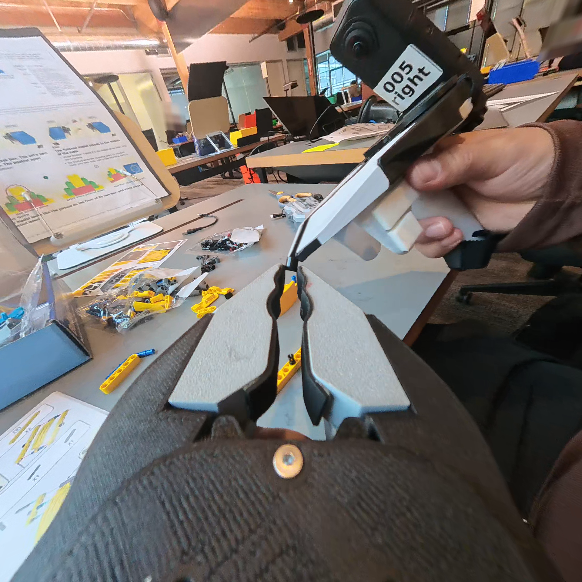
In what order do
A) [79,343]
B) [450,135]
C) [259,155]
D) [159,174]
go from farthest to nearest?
1. [259,155]
2. [159,174]
3. [79,343]
4. [450,135]

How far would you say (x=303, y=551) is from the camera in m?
0.039

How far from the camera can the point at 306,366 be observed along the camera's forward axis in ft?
0.244

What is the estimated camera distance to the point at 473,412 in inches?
8.97

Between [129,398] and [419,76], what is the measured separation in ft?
0.814

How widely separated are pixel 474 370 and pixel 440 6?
24.273 feet

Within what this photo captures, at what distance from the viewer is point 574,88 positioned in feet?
4.857

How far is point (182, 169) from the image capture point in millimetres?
1707

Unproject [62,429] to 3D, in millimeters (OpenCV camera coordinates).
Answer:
(-184, 111, 197)

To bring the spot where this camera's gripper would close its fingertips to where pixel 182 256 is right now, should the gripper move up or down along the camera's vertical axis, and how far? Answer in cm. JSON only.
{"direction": "up", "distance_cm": 5.0}

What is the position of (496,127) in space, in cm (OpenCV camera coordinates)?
(37.0, -29.5, 44.1)

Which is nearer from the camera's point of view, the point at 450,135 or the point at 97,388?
the point at 450,135

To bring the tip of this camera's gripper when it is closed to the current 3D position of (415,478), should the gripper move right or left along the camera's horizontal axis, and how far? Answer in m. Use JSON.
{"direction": "right", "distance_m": 0.024}

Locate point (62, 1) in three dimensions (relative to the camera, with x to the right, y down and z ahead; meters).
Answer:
(-3.933, -4.995, 4.211)

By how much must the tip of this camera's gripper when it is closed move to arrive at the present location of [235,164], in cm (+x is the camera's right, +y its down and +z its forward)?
(-46.7, -106.1, 192.3)

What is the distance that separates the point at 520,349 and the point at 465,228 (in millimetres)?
193

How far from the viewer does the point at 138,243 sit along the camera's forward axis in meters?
0.568

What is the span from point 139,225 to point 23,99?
0.293 meters

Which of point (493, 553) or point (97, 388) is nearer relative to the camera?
point (493, 553)

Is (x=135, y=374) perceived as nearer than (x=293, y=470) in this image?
No

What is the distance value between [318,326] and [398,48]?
197 mm

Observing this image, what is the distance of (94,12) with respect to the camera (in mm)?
4652

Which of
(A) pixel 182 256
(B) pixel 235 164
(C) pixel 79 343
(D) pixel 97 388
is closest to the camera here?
(D) pixel 97 388

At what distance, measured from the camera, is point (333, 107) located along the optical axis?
39.64 inches

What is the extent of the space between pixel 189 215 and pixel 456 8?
23.968 feet

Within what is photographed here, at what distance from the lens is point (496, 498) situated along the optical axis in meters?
0.048

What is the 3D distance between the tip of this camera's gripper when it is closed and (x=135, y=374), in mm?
195
